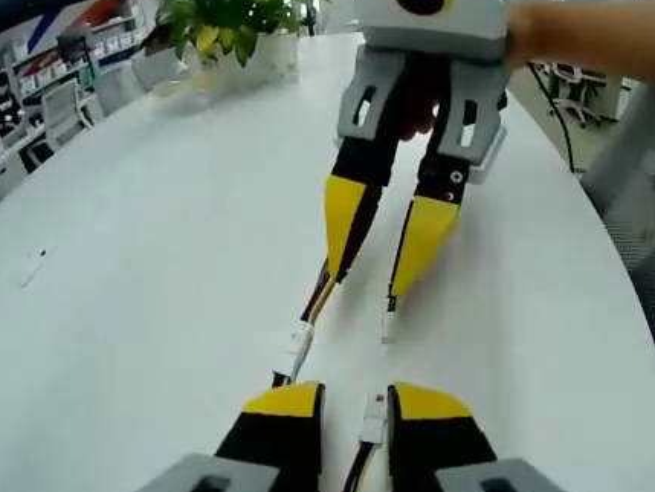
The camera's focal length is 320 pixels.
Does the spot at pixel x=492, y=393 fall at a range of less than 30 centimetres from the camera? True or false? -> True.
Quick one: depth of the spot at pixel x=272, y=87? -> 62.8 centimetres.
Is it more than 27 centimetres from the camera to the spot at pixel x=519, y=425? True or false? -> False.
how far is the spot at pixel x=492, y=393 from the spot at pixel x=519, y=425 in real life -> 2.3 centimetres.
